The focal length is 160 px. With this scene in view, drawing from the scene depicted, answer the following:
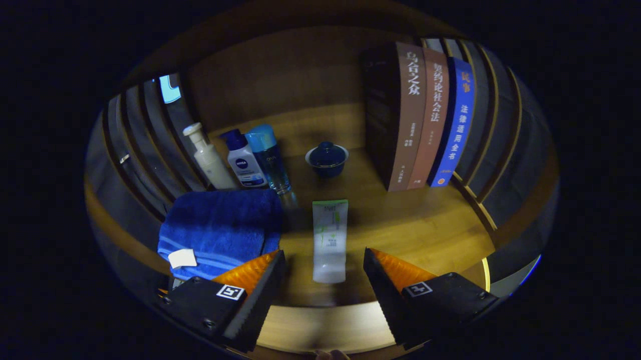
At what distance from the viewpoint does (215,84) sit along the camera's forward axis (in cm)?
21.9

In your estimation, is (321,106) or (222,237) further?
(321,106)

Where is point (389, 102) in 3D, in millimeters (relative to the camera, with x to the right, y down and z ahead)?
(88, -131, 182)

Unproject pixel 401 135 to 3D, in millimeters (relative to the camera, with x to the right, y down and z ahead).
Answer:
(99, -76, 185)

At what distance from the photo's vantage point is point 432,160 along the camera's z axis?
215mm

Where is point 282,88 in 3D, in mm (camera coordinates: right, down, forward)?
(-82, -221, 259)

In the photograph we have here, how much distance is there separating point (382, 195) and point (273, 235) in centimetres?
18.4

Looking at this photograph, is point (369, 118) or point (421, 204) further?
point (369, 118)

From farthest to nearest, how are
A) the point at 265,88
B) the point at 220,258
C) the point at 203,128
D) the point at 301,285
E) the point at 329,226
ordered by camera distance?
the point at 203,128
the point at 265,88
the point at 329,226
the point at 301,285
the point at 220,258

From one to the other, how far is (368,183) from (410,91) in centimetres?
19.2

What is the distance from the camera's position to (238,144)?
237 mm

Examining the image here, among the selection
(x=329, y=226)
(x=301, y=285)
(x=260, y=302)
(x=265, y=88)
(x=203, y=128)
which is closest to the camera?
(x=260, y=302)

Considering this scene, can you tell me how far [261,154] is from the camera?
0.714 feet

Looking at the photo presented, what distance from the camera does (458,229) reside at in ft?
0.591

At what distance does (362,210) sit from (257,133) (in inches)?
7.78

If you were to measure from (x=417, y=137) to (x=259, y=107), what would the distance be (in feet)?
0.985

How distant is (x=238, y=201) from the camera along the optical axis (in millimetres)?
198

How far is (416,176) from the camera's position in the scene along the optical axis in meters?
0.240

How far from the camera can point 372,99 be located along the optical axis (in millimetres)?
242

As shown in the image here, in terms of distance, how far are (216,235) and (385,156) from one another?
27.8 cm

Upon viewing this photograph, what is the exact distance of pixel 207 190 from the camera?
30.0 centimetres

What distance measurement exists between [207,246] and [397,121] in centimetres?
29.2

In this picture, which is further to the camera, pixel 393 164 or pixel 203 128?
pixel 203 128
